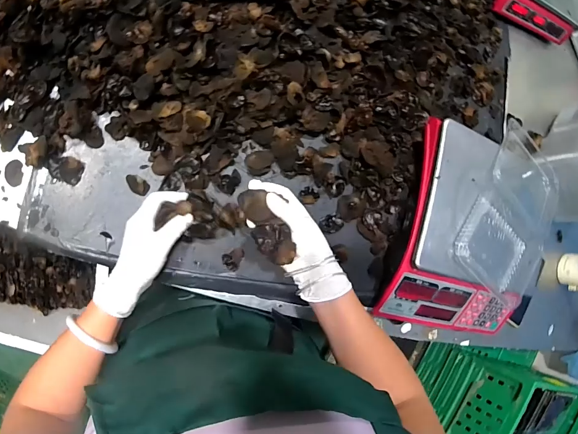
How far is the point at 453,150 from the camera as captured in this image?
51.3cm

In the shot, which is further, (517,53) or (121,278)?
(517,53)

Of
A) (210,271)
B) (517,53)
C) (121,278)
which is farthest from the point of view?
(517,53)

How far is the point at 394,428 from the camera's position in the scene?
0.255 m

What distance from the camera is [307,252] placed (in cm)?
45.5

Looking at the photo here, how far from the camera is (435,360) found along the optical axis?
2.840 feet

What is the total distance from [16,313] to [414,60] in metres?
1.029

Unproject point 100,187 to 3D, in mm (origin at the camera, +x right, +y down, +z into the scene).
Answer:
(-256, -36, 472)

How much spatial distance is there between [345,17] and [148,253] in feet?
1.335

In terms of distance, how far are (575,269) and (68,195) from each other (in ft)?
3.380

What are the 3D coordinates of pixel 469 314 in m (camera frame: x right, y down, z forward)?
(0.314, 0.175, 0.596)

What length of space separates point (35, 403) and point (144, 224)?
25.2cm

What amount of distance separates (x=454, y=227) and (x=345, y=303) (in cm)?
20.1

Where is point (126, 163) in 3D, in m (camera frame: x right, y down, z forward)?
(-0.222, -0.070, 0.484)

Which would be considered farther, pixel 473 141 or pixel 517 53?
pixel 517 53

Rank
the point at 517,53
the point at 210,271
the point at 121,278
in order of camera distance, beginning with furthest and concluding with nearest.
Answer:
the point at 517,53 → the point at 210,271 → the point at 121,278

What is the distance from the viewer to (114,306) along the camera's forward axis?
1.305 feet

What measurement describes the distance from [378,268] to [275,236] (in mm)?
227

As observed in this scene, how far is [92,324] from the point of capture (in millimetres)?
383

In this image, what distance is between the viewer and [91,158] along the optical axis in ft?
1.542

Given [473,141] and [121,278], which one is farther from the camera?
[473,141]

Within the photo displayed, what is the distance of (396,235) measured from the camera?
59.1cm

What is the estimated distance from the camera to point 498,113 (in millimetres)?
680
